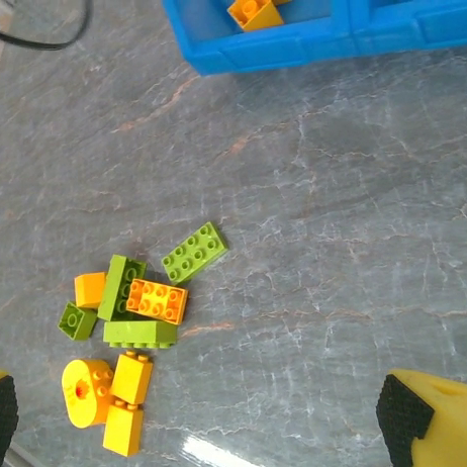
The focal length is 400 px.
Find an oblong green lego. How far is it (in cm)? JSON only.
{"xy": [203, 247], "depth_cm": 36.1}
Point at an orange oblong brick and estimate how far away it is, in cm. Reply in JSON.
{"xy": [156, 300], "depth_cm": 36.5}
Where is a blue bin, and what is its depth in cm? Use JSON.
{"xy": [322, 29], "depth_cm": 28.9}
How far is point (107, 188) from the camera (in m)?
0.47
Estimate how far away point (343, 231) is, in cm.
30.4
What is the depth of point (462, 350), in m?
0.25
